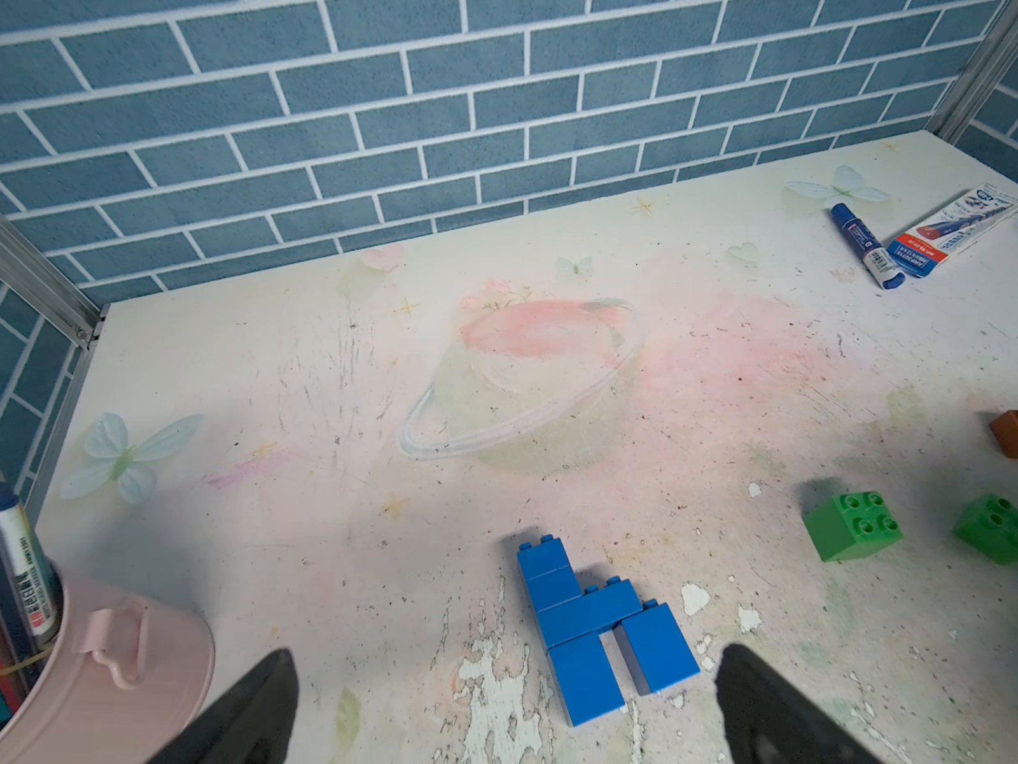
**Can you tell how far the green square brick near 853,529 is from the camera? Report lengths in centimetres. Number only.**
28

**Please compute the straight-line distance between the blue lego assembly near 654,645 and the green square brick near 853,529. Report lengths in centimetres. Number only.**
15

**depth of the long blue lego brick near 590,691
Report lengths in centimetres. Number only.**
25

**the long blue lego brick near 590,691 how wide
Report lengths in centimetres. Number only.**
3

